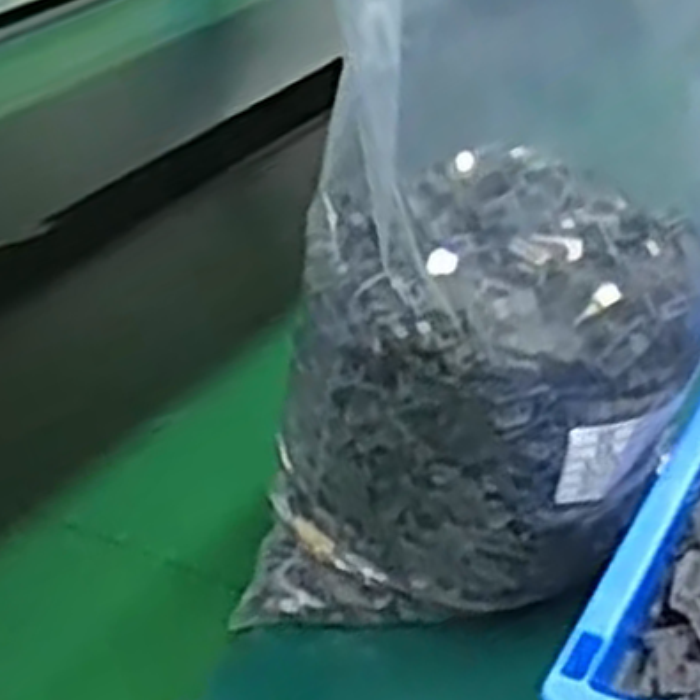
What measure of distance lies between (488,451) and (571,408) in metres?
0.03

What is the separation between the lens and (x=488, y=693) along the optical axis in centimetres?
50.9

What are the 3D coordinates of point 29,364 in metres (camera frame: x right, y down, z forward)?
(-0.180, 0.009, 0.781)

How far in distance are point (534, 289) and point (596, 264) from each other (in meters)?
0.03

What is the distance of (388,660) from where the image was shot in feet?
1.75

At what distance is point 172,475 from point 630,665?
0.24 metres

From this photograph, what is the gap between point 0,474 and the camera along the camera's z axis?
2.497ft

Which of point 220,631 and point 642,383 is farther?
point 220,631

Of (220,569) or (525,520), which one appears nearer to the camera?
(525,520)

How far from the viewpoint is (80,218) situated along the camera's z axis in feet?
2.68

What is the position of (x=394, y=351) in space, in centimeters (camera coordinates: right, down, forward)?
(1.5, 0.1, 47.5)

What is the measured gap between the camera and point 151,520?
2.032 feet

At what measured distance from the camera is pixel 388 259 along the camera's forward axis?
47.3cm

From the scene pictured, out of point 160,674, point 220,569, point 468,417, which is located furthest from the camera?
point 220,569

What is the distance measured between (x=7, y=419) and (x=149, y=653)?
269 millimetres

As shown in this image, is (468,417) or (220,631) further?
(220,631)

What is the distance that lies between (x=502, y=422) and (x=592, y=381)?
3.6 cm

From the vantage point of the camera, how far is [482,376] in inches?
18.02

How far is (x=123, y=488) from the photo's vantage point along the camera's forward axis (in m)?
0.63

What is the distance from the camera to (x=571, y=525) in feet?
1.65

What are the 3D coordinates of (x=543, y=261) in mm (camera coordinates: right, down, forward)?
(72, -33, 511)

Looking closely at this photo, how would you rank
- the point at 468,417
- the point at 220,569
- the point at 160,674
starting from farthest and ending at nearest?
the point at 220,569 → the point at 160,674 → the point at 468,417

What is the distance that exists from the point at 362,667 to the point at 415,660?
0.02m
